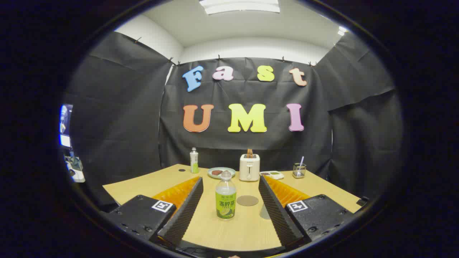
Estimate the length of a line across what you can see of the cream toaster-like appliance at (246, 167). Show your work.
Physical size ~ 12.2 cm
Edges: (239, 167), (259, 167)
Size in the image = 259 - 239 = 20 px
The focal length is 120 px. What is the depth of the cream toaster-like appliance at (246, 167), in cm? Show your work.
Distance from the camera = focal length * physical size / size in the image = 120 * 12.2 / 20 = 73.2 cm
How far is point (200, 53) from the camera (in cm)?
126.0
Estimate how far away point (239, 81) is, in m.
1.091
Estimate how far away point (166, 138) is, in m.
1.023
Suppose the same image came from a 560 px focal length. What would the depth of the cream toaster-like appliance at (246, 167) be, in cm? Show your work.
Distance from the camera = focal length * physical size / size in the image = 560 * 12.2 / 20 = 341.6 cm
